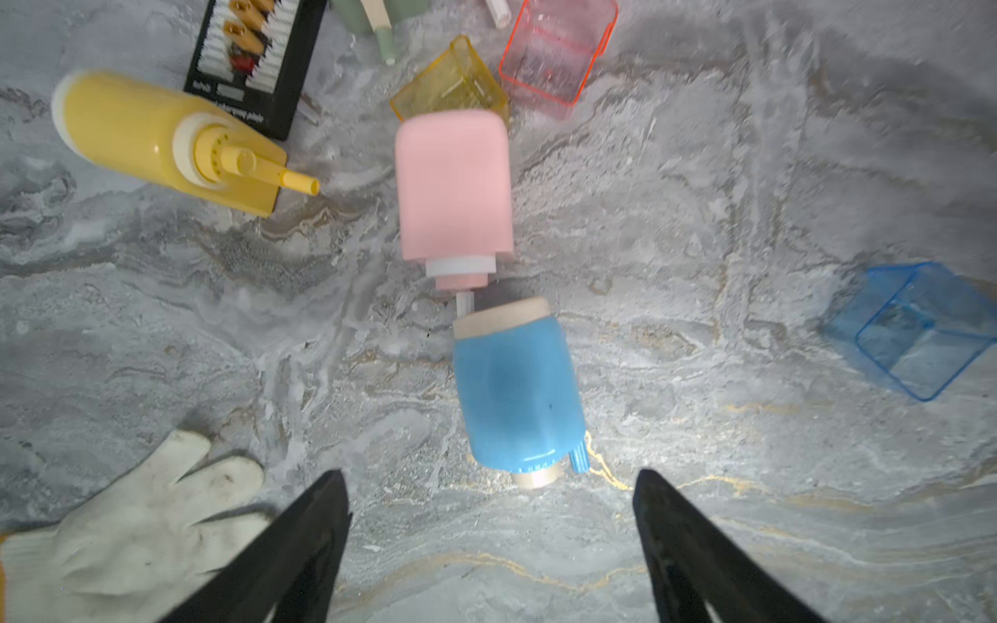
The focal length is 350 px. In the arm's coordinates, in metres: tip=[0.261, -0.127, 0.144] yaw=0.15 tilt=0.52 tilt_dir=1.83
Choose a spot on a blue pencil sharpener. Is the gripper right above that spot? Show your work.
Blue pencil sharpener: at (517, 388)
Spot straight below the gripper: (500, 426)
Error right in the picture ~ 0.007 m
Error up in the picture ~ 0.015 m
Picture right, in the arm's axes = (cos(yaw), sin(yaw)) = (cos(0.15), sin(0.15)) = (0.989, 0.149)
Picture up, in the arm's axes = (-sin(yaw), cos(yaw)) = (-0.149, 0.989)
Move = error right * picture right + error up * picture up = 0.007 * (0.989, 0.149) + 0.015 * (-0.149, 0.989) = (0.005, 0.016) m
Goal = tip + move = (0.261, -0.127) + (0.005, 0.016) = (0.266, -0.111) m
Distance to move = sqrt(0.005**2 + 0.016**2) = 0.017 m
Lined up (within 0.02 m)? 0.017 < 0.02, so yes
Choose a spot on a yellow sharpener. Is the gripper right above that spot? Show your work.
Yellow sharpener: at (162, 141)
Spot straight below the gripper: (500, 426)
Error right in the picture ~ -0.158 m
Error up in the picture ~ 0.122 m
Picture right, in the arm's axes = (cos(yaw), sin(yaw)) = (cos(0.15), sin(0.15)) = (0.989, 0.149)
Picture up, in the arm's axes = (-sin(yaw), cos(yaw)) = (-0.149, 0.989)
Move = error right * picture right + error up * picture up = -0.158 * (0.989, 0.149) + 0.122 * (-0.149, 0.989) = (-0.174, 0.097) m
Goal = tip + move = (0.261, -0.127) + (-0.174, 0.097) = (0.087, -0.030) m
Distance to move = sqrt((-0.174)**2 + 0.097**2) = 0.199 m
Lined up (within 0.02 m)? 0.199 >= 0.02, so no
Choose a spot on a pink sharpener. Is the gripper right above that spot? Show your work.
Pink sharpener: at (453, 183)
Spot straight below the gripper: (500, 426)
Error right in the picture ~ -0.020 m
Error up in the picture ~ 0.100 m
Picture right, in the arm's axes = (cos(yaw), sin(yaw)) = (cos(0.15), sin(0.15)) = (0.989, 0.149)
Picture up, in the arm's axes = (-sin(yaw), cos(yaw)) = (-0.149, 0.989)
Move = error right * picture right + error up * picture up = -0.020 * (0.989, 0.149) + 0.100 * (-0.149, 0.989) = (-0.035, 0.096) m
Goal = tip + move = (0.261, -0.127) + (-0.035, 0.096) = (0.226, -0.031) m
Distance to move = sqrt((-0.035)**2 + 0.096**2) = 0.102 m
Lined up (within 0.02 m)? 0.102 >= 0.02, so no
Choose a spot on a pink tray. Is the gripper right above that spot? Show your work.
Pink tray: at (556, 53)
Spot straight below the gripper: (500, 426)
Error right in the picture ~ 0.037 m
Error up in the picture ~ 0.205 m
Picture right, in the arm's axes = (cos(yaw), sin(yaw)) = (cos(0.15), sin(0.15)) = (0.989, 0.149)
Picture up, in the arm's axes = (-sin(yaw), cos(yaw)) = (-0.149, 0.989)
Move = error right * picture right + error up * picture up = 0.037 * (0.989, 0.149) + 0.205 * (-0.149, 0.989) = (0.006, 0.208) m
Goal = tip + move = (0.261, -0.127) + (0.006, 0.208) = (0.267, 0.081) m
Distance to move = sqrt(0.006**2 + 0.208**2) = 0.208 m
Lined up (within 0.02 m)? 0.208 >= 0.02, so no
